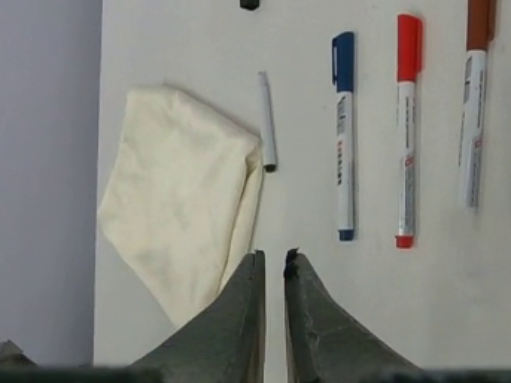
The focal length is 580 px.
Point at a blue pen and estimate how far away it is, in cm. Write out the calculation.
Pixel: (343, 46)
Edges: (343, 33), (345, 240)
Span in the image = sqrt((345 - 343)^2 + (240 - 33)^2) = 207 px
Physical span: about 13.8 cm
Depth = focal length * physical span / span in the image = 580 * 13.8 / 207 = 38.7 cm
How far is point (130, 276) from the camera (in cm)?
65.7
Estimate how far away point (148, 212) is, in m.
0.59
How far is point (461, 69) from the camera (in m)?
0.33
